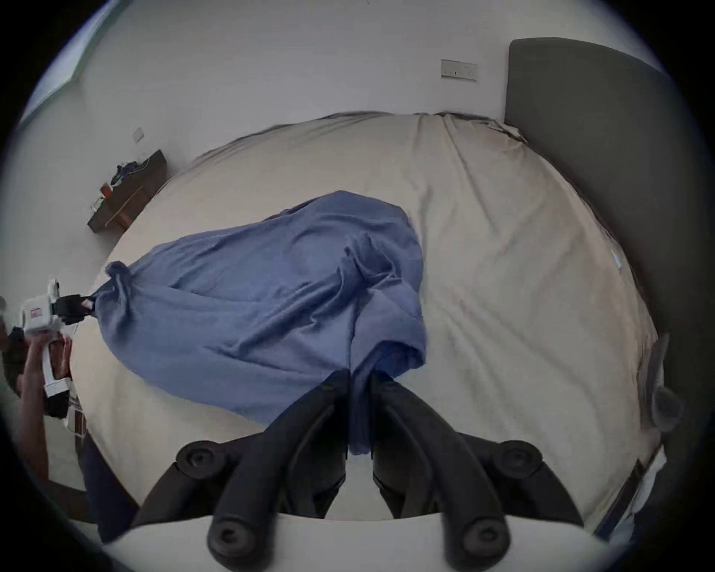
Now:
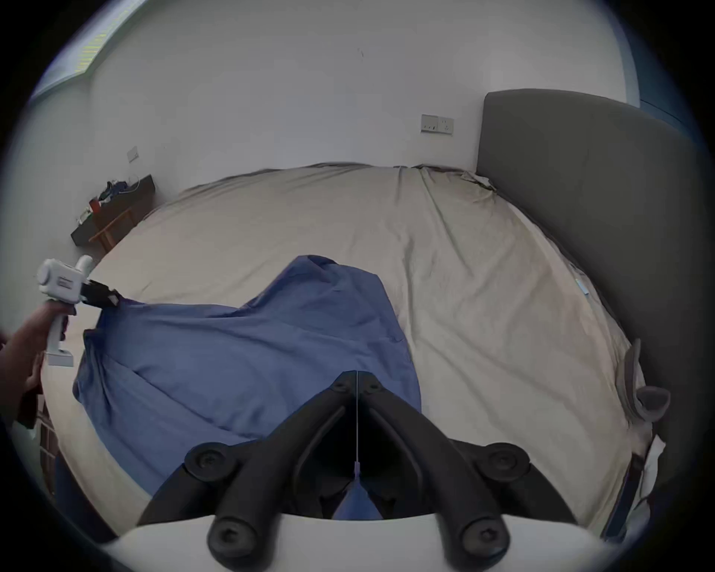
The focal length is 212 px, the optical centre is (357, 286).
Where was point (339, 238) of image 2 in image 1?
[351, 189]
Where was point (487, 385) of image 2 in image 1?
[503, 361]
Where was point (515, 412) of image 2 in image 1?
[530, 395]
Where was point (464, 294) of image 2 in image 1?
[487, 251]
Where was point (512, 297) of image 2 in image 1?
[541, 260]
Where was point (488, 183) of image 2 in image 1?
[518, 134]
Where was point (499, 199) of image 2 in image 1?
[529, 151]
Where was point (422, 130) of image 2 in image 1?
[443, 75]
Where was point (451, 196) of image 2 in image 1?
[476, 144]
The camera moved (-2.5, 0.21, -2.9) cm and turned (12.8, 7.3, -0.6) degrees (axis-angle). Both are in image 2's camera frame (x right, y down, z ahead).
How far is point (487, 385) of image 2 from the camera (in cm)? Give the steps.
In image 1: (503, 361)
Lens distortion: too large to triangulate
Depth ≈ 21.1 cm
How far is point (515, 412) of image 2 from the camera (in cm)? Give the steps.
In image 1: (530, 395)
Lens distortion: too large to triangulate
Depth ≈ 17.8 cm
